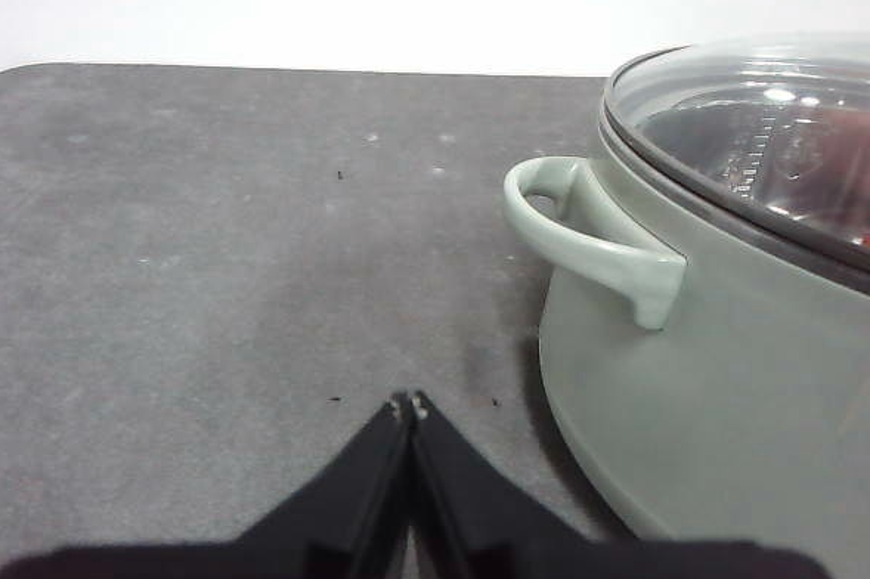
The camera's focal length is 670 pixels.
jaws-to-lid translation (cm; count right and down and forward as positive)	+16.0, -3.0, +20.0
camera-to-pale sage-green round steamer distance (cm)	18.7
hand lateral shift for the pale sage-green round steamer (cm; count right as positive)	+8.2
